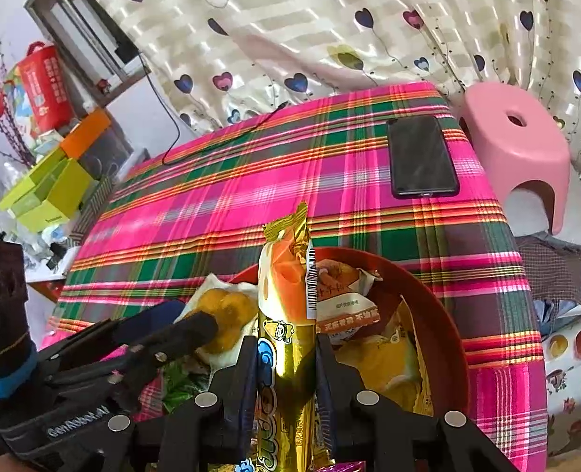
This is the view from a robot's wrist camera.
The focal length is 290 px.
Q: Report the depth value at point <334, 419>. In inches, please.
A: 3 inches
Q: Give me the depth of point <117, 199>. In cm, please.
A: 63 centimetres
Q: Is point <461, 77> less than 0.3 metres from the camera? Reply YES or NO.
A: NO
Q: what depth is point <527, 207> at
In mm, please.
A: 429 millimetres
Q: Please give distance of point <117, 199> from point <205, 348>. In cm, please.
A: 61 centimetres
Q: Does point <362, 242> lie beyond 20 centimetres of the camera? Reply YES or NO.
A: YES
